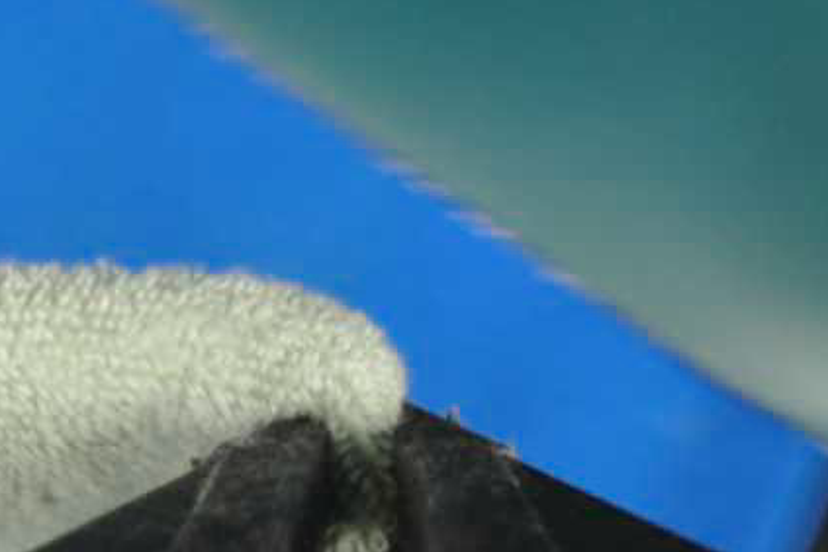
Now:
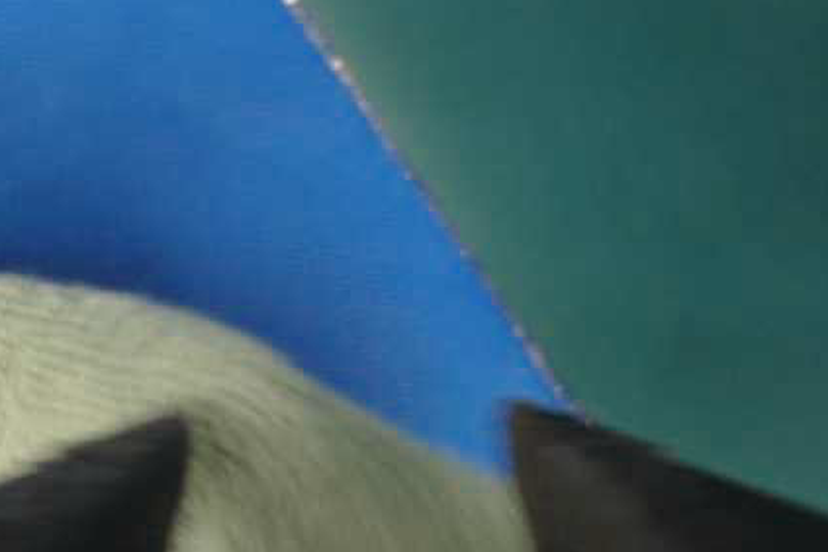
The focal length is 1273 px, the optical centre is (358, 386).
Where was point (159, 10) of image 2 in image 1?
out of view
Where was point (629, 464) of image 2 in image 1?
on the gripper
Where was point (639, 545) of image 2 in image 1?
on the gripper
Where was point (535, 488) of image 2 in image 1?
on the gripper
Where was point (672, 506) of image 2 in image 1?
on the gripper
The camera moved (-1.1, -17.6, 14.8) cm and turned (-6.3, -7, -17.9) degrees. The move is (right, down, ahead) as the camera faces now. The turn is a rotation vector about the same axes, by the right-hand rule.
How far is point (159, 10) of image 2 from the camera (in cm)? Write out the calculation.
Same point in image 1: out of view, so can't triangulate
Depth by eye ~ 25.6 cm
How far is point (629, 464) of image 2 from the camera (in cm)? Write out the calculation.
Same point in image 1: it moves with the camera, so can't triangulate
Depth by eye ~ 12.4 cm
